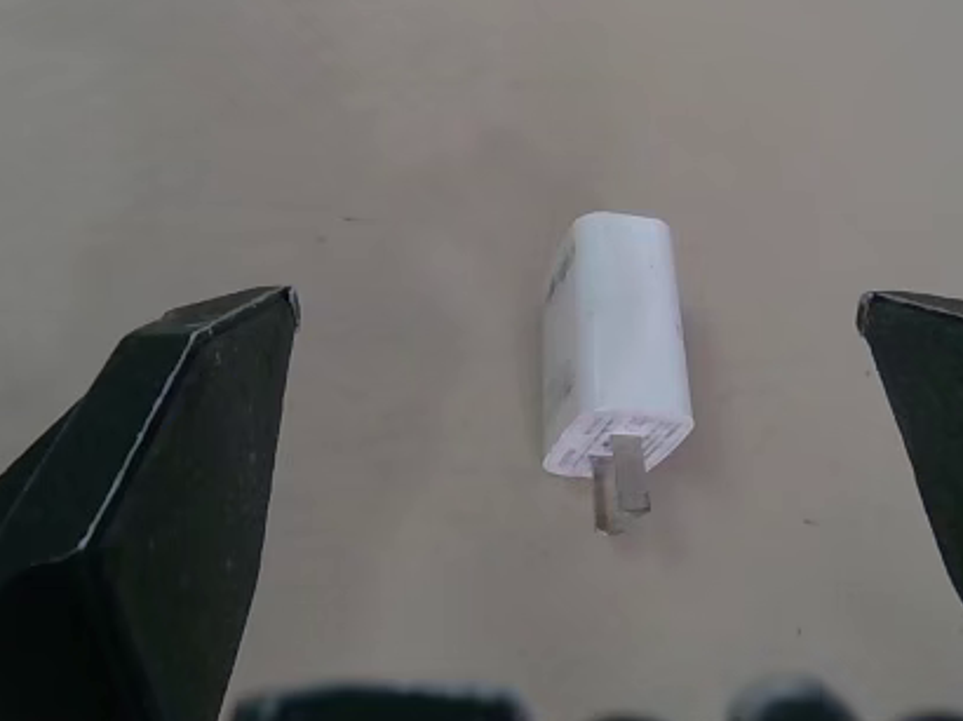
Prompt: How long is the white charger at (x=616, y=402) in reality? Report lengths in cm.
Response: 6.4 centimetres

